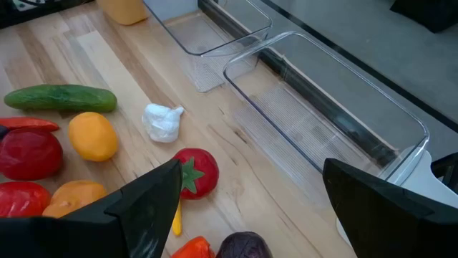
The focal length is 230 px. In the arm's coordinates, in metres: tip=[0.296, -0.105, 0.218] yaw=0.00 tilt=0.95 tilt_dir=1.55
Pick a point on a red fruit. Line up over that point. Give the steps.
Red fruit: pixel (199, 167)
Where the gripper would land: (235, 237)
Gap right in the image ~ -0.044 m
Gap up in the image ~ 0.073 m
Image right, in the arm's axes = (cos(yaw), sin(yaw)) = (cos(0.00), sin(0.00)) = (1.000, 0.000)
Image up, in the arm's axes = (-sin(yaw), cos(yaw)) = (0.000, 1.000)
Move = gap right * image right + gap up * image up = -0.044 * (1.000, 0.000) + 0.073 * (0.000, 1.000) = (-0.044, 0.073) m
New position = tip + move = (0.296, -0.105) + (-0.044, 0.073) = (0.252, -0.032) m
Length of the move = sqrt((-0.044)**2 + 0.073**2) = 0.085 m
Lined up before moving (within 0.02 m)? 0.085 >= 0.02, so no
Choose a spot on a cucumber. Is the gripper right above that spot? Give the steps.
Cucumber: pixel (76, 97)
Where the gripper would land: (235, 237)
Gap right in the image ~ -0.245 m
Gap up in the image ~ 0.194 m
Image right, in the arm's axes = (cos(yaw), sin(yaw)) = (cos(0.00), sin(0.00)) = (1.000, 0.000)
Image up, in the arm's axes = (-sin(yaw), cos(yaw)) = (0.000, 1.000)
Move = gap right * image right + gap up * image up = -0.245 * (1.000, 0.000) + 0.194 * (0.000, 1.000) = (-0.245, 0.194) m
New position = tip + move = (0.296, -0.105) + (-0.245, 0.194) = (0.051, 0.089) m
Length of the move = sqrt((-0.245)**2 + 0.194**2) = 0.313 m
Lined up (within 0.02 m)? 0.313 >= 0.02, so no
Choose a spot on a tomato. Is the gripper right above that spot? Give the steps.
Tomato: pixel (24, 196)
Where the gripper would land: (235, 237)
Gap right in the image ~ -0.239 m
Gap up in the image ~ 0.036 m
Image right, in the arm's axes = (cos(yaw), sin(yaw)) = (cos(0.00), sin(0.00)) = (1.000, 0.000)
Image up, in the arm's axes = (-sin(yaw), cos(yaw)) = (0.000, 1.000)
Move = gap right * image right + gap up * image up = -0.239 * (1.000, 0.000) + 0.036 * (0.000, 1.000) = (-0.239, 0.036) m
New position = tip + move = (0.296, -0.105) + (-0.239, 0.036) = (0.057, -0.069) m
Length of the move = sqrt((-0.239)**2 + 0.036**2) = 0.242 m
Lined up (within 0.02 m)? 0.242 >= 0.02, so no
